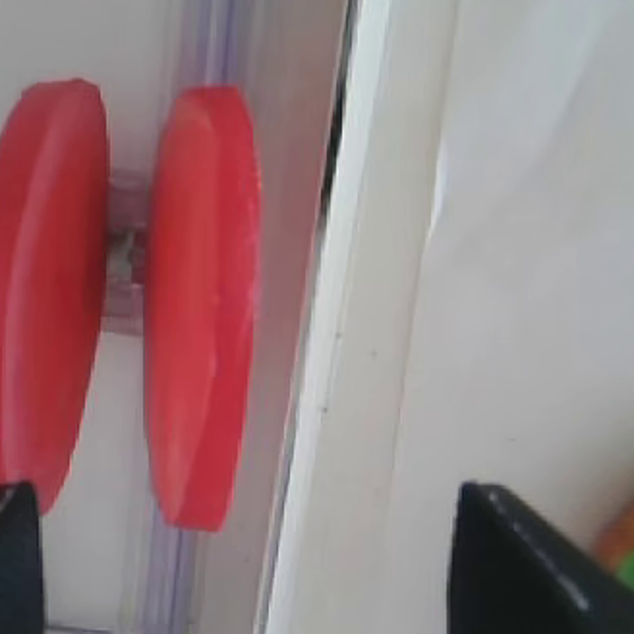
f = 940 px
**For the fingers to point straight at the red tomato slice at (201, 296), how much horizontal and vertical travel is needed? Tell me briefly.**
0.6 centimetres to the left and 1.9 centimetres up.

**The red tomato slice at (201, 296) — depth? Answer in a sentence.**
The camera is 14.2 centimetres from the red tomato slice at (201, 296).

